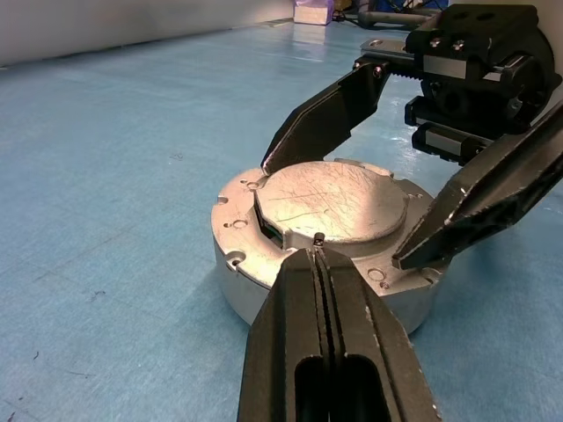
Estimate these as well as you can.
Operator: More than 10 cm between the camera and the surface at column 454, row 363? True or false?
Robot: True.
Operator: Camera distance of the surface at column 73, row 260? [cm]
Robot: 16.1 cm.
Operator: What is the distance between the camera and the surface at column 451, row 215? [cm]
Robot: 10.0 cm.
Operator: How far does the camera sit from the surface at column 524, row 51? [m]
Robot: 0.119 m.
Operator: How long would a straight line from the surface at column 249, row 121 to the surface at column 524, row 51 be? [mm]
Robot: 232 mm.
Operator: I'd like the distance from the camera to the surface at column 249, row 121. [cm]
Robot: 31.7 cm.
